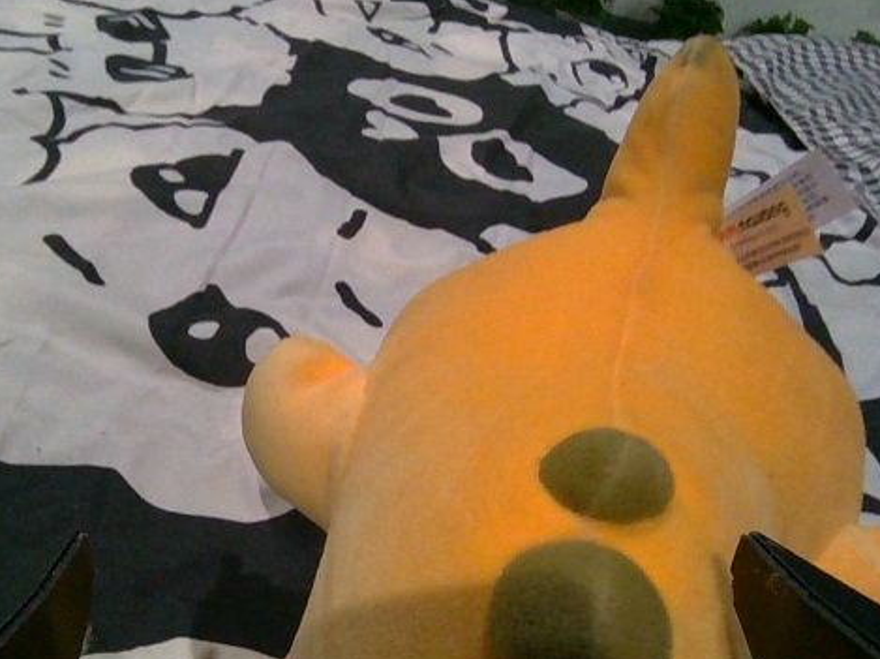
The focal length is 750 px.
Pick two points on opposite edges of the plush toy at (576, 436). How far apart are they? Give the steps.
True size ≈ 15.6 cm
Endpoints: (246, 436), (862, 436)
Size in pixels = 862 - 246 = 616 px
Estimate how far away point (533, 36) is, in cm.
93.9
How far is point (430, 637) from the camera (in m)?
0.101
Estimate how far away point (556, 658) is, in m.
0.092
